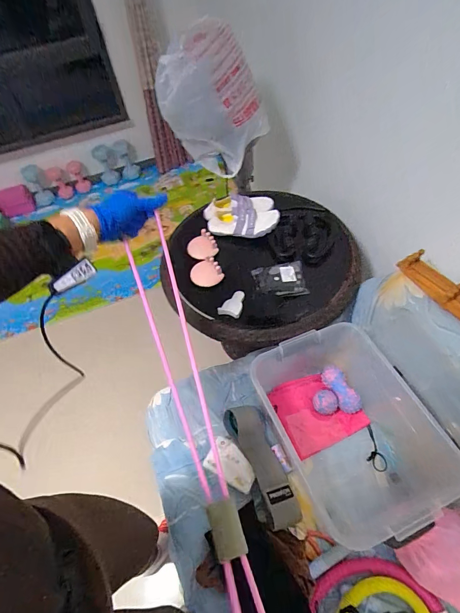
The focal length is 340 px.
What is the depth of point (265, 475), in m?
0.888
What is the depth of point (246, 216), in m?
1.146
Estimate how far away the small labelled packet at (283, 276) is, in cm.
101.0
